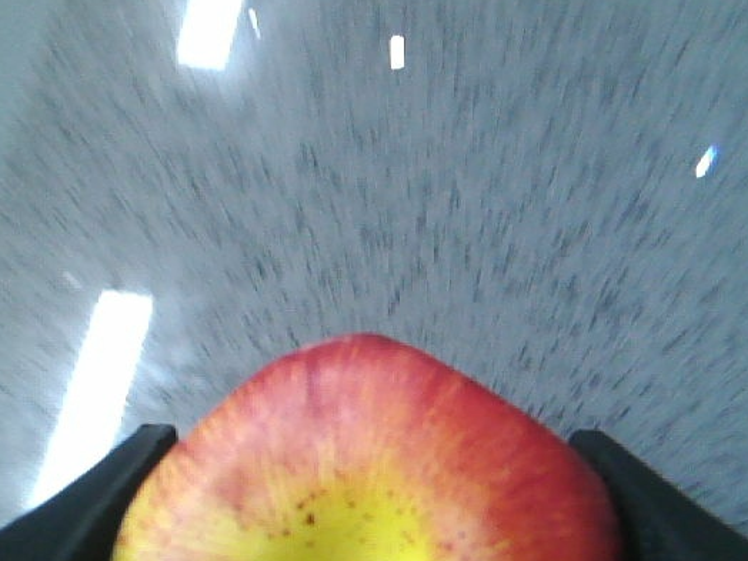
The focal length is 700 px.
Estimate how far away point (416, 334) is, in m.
0.223
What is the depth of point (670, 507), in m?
0.088
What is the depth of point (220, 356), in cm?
22.4
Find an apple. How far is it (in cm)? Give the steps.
Pixel: (366, 511)
Edge pixels: (134, 501), (608, 501)
Apparent span = 608 - 134 = 474 px
Actual span ~ 6.1 cm
Depth = focal length * actual span / apparent span = 700 * 6.1 / 474 = 9.0 cm
